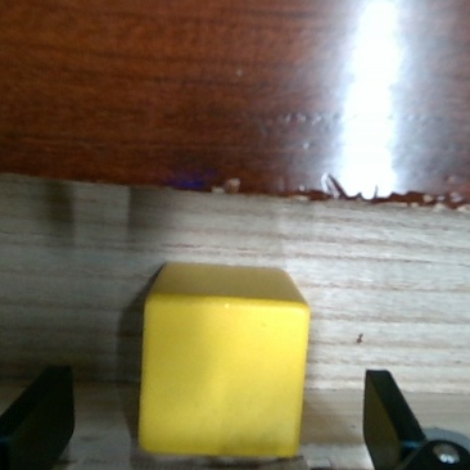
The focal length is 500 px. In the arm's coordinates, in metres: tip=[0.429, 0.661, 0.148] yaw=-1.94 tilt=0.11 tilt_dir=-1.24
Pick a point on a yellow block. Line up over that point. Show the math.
Yellow block: pixel (224, 360)
Spot straight below the gripper: (223, 381)
Error right in the image ≈ 0.000 m
Error up in the image ≈ 0.012 m
Image right, in the arm's axes = (cos(yaw), sin(yaw)) = (cos(-1.94), sin(-1.94)) = (-0.361, -0.933)
Image up, in the arm's axes = (-sin(yaw), cos(yaw)) = (0.933, -0.361)
Move = error right · image right + error up · image up = 0.000 · (-0.361, -0.933) + 0.012 · (0.933, -0.361) = (0.011, -0.004) m
Target = tip + move = (0.429, 0.661) + (0.011, -0.004) = (0.440, 0.657) m
Distance to move = √(0.011² + (-0.004)²) = 0.012 m
Lined up to begin with (within 0.02 m)? 0.012 < 0.02, so yes
